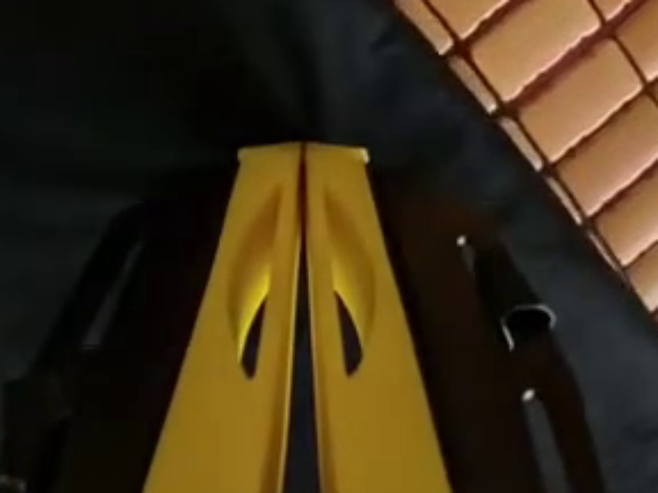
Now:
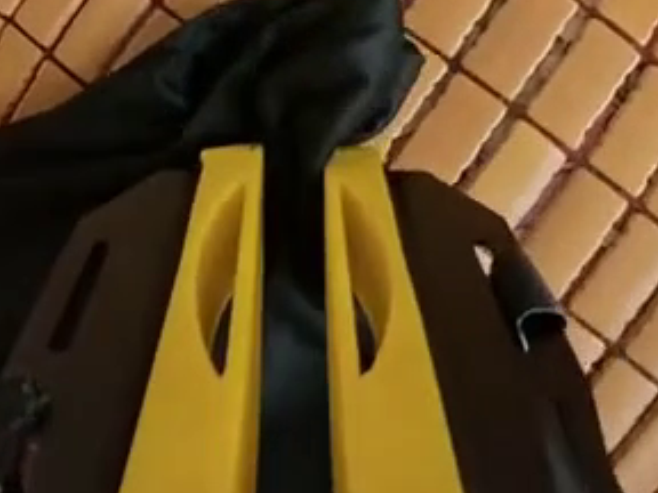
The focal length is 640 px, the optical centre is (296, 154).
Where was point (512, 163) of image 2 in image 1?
out of view
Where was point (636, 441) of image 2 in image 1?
out of view
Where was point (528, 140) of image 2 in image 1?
out of view
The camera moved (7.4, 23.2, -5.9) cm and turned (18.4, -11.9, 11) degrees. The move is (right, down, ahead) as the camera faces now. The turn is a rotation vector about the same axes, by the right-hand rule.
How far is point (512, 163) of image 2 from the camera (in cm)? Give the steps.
Match in image 1: out of view, so can't triangulate
Estimated depth ~ 19.7 cm
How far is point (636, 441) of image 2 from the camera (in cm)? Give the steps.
Match in image 1: out of view, so can't triangulate
Estimated depth ~ 18.6 cm
